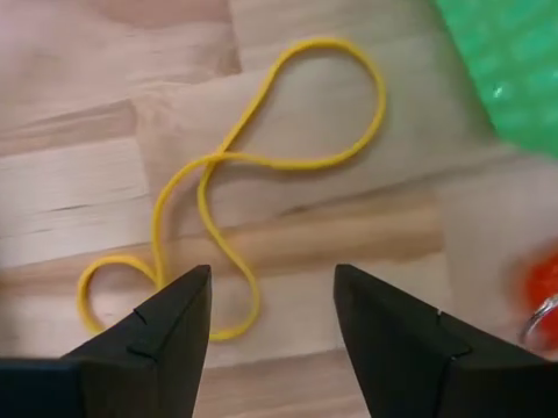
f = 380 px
shift to point the gripper at the green plastic basket seen at column 533, row 42: 4.6 centimeters right and 6.2 centimeters up.
range to the green plastic basket seen at column 533, row 42: 7.1 centimeters.
